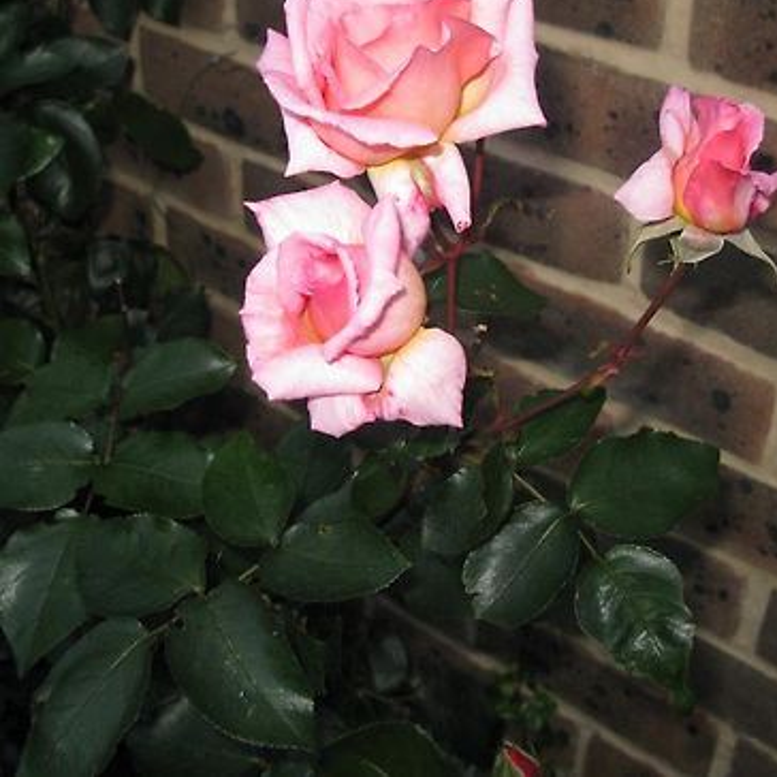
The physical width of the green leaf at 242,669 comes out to 1.9 inches.
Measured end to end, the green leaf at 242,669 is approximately 3.2 inches.
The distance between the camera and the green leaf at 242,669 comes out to 33.6 inches.
